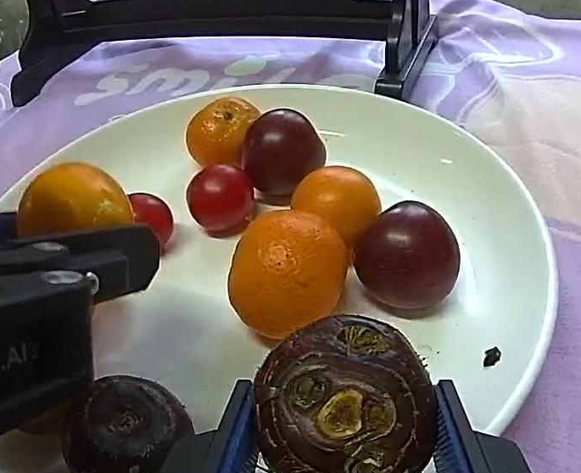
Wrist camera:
Input: Depth to point (494, 325), please. In meters, please.
Output: Estimated at 0.173 meters.
Input: How far are point (325, 308) and point (494, 325) from each other? In meters, please.
Output: Roughly 0.061 meters in a straight line.
Input: How much more depth does point (370, 25) have than point (353, 341)? In meters, please.
Output: Close to 0.233 meters.
